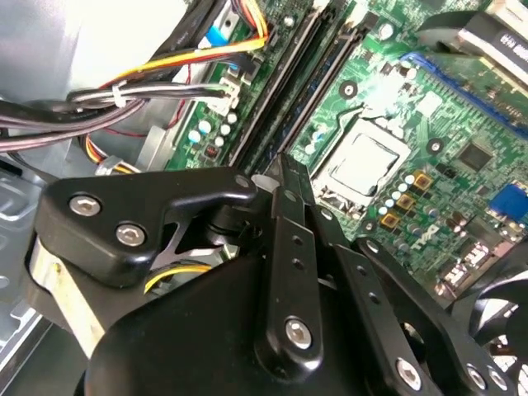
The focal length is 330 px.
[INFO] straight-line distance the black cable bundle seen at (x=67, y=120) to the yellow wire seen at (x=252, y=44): 9.8 cm
